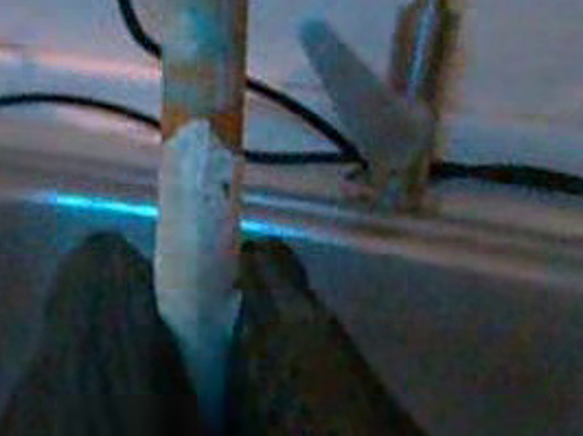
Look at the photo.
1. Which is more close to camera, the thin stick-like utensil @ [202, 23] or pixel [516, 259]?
the thin stick-like utensil @ [202, 23]
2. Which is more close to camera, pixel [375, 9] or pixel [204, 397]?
pixel [204, 397]
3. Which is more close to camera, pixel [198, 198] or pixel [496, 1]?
pixel [198, 198]
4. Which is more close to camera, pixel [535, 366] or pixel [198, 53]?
pixel [198, 53]
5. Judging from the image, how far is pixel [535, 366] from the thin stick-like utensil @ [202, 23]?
13.2 inches
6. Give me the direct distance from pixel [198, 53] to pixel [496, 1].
15.3 inches
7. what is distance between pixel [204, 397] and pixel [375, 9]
15.3 inches
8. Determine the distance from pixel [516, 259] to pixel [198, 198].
12.7 inches
